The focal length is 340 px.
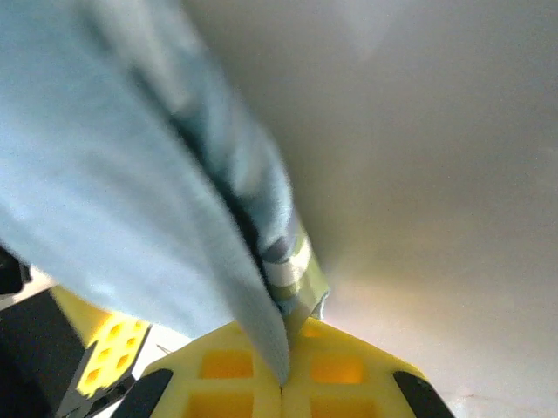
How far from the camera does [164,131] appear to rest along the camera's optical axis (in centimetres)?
8.8

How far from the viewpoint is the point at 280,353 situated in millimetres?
68

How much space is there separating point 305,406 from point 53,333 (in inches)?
6.03

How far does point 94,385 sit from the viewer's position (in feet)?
0.55

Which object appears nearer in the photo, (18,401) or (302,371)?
(302,371)

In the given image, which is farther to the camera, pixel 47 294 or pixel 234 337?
pixel 47 294

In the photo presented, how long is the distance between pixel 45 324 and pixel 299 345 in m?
0.15

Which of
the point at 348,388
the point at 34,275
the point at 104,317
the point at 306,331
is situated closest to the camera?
the point at 348,388

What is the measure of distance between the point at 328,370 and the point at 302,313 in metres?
0.02

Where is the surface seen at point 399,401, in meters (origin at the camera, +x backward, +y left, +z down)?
(-0.054, -0.020, 0.031)

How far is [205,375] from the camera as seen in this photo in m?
0.07

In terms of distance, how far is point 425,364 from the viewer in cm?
11.2

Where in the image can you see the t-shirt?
(113,192)

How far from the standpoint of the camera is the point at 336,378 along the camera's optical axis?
0.228 ft

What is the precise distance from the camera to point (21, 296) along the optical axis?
213 mm

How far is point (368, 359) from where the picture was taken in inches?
2.64

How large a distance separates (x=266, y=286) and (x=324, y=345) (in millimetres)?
21

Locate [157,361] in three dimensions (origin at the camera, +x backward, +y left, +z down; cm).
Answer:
(-6.6, 2.3, 3.0)
